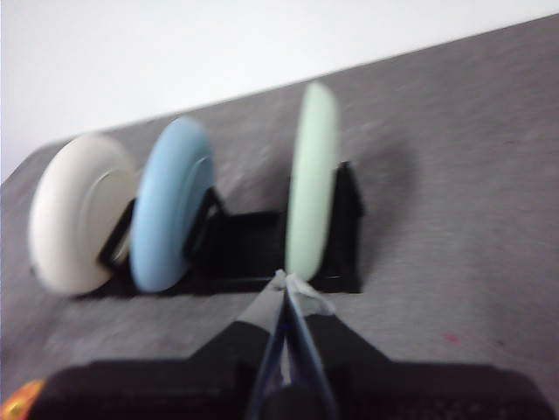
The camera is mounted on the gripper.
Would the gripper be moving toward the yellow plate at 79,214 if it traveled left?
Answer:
Yes
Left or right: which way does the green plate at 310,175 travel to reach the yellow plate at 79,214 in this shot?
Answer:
Left
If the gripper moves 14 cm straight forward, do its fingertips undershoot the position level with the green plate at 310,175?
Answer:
Yes
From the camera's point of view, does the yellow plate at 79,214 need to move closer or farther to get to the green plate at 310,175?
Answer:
Closer
